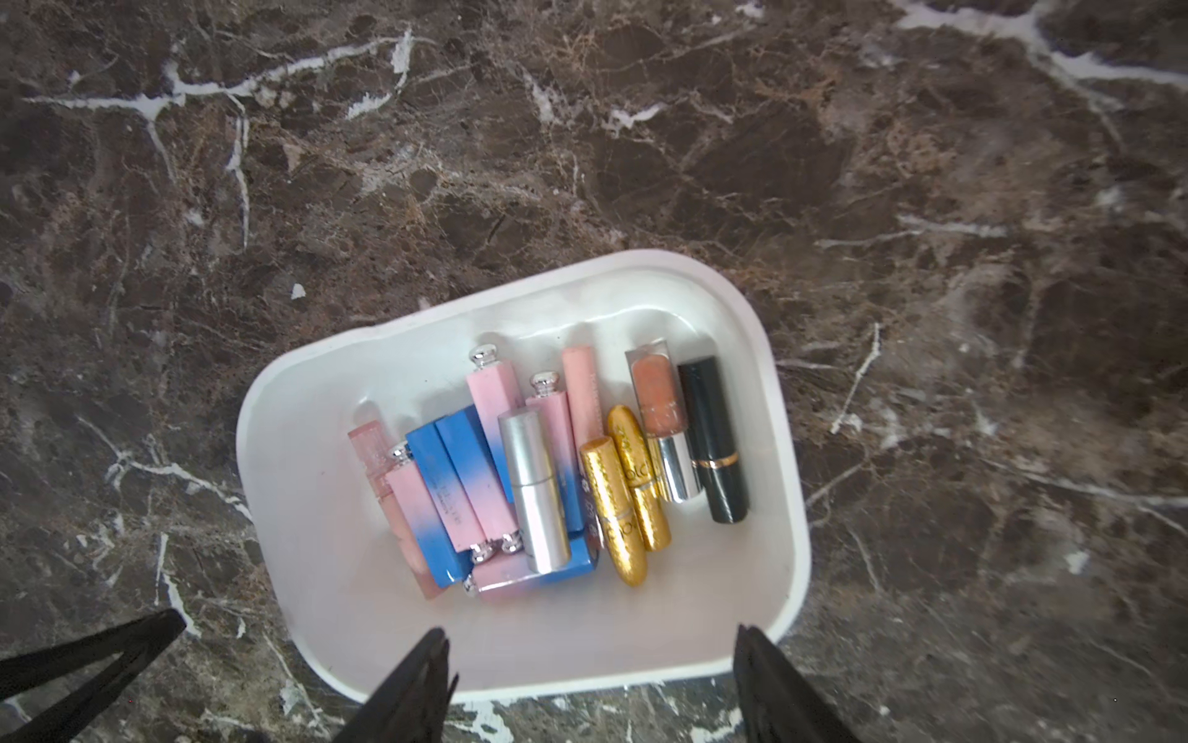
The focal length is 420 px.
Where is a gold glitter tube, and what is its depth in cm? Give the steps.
Pixel: (620, 421)
Edge pixels: (617, 405), (662, 548)
Span in the image = √((662 - 617)² + (548 - 405)²) = 150 px
Actual span ≈ 7.4 cm
Depth = focal length · actual span / span in the image = 420 · 7.4 / 150 = 20.7 cm
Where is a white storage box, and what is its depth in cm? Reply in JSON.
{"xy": [591, 633], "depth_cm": 19.3}
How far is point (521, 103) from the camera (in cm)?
22.2
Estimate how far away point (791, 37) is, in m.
0.20
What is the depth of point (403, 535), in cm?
24.5
